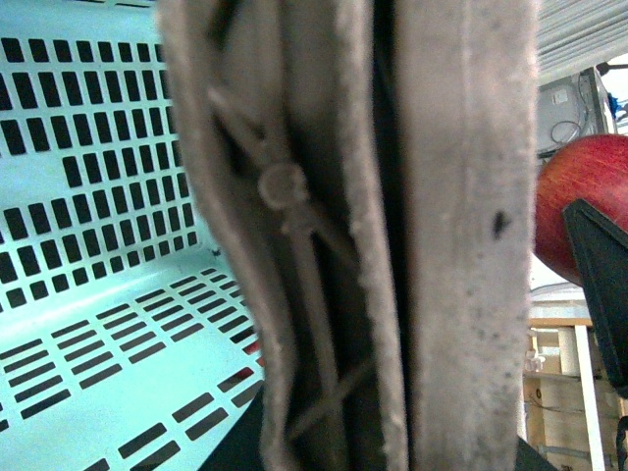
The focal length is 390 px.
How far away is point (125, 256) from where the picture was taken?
0.430 ft

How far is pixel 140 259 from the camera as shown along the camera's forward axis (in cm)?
13.5

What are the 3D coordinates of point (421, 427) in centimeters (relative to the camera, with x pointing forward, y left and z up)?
(5.7, -1.6, -2.8)

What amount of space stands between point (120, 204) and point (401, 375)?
108 mm

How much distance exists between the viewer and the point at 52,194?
0.370 feet

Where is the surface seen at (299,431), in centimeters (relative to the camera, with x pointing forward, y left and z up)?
(6.0, 0.2, -2.9)

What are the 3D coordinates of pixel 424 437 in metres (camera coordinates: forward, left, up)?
(0.058, -0.017, -0.029)

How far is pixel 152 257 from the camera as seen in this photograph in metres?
0.138

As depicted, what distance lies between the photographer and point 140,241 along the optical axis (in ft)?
0.439

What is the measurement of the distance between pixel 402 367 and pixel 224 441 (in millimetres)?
29

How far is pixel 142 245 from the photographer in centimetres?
13.4

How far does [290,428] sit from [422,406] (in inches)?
0.80

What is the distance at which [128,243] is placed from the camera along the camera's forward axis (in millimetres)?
131

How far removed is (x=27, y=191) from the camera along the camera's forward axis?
0.110 meters

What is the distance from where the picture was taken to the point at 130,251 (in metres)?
0.132
